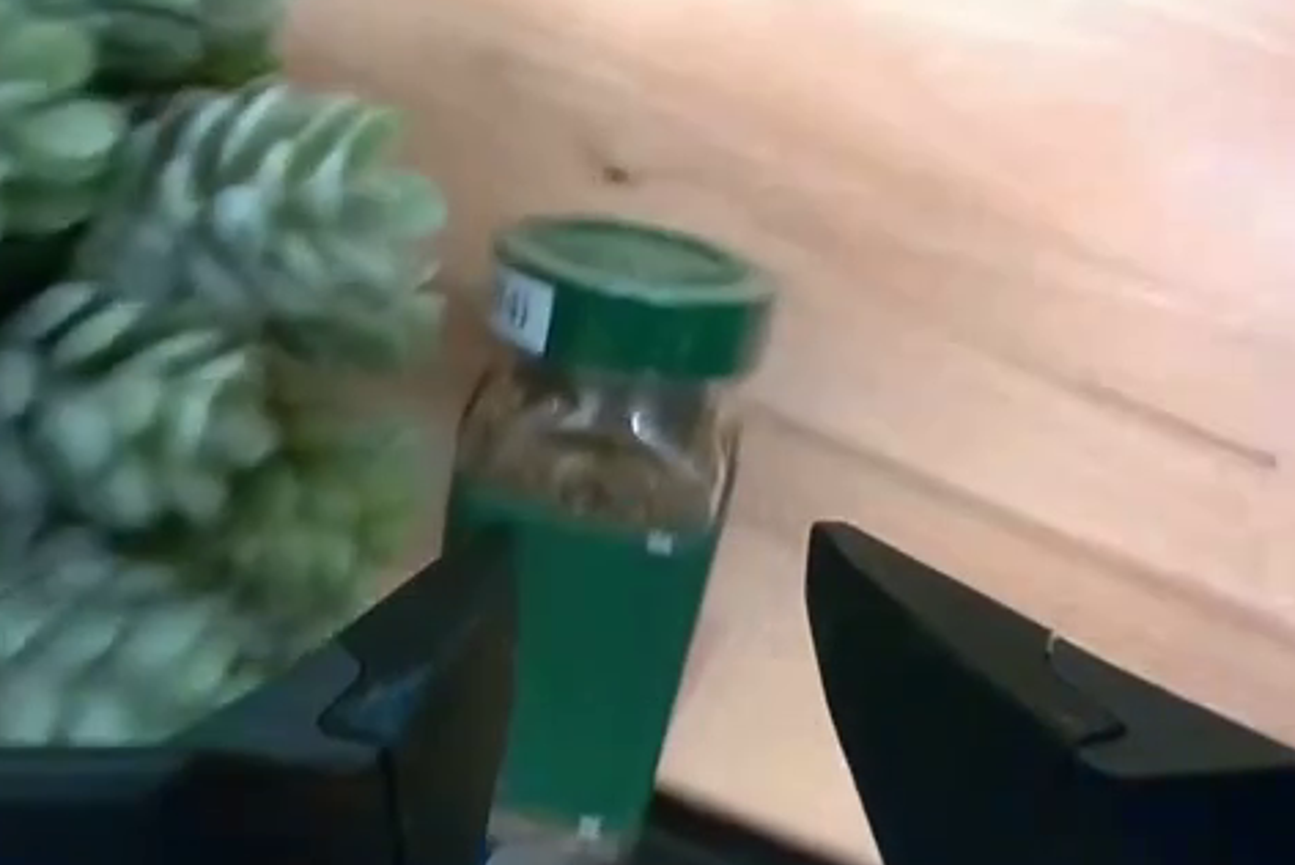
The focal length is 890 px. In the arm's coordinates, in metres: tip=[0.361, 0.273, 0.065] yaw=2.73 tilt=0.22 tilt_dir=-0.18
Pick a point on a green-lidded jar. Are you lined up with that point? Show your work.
Green-lidded jar: pixel (629, 308)
Going straight down, the gripper lands at: (695, 476)
Offset right in the image ~ -0.011 m
Offset up in the image ~ 0.025 m
Image right, in the arm's axes = (cos(yaw), sin(yaw)) = (cos(2.73), sin(2.73)) = (-0.916, 0.400)
Image up, in the arm's axes = (-sin(yaw), cos(yaw)) = (-0.400, -0.916)
Move = offset right * image right + offset up * image up = -0.011 * (-0.916, 0.400) + 0.025 * (-0.400, -0.916) = (0.000, -0.027) m
New position = tip + move = (0.361, 0.273) + (0.000, -0.027) = (0.361, 0.246) m
Distance to move = sqrt(0.000**2 + (-0.027)**2) = 0.027 m
Lined up (within 0.02 m)? 0.027 >= 0.02, so no
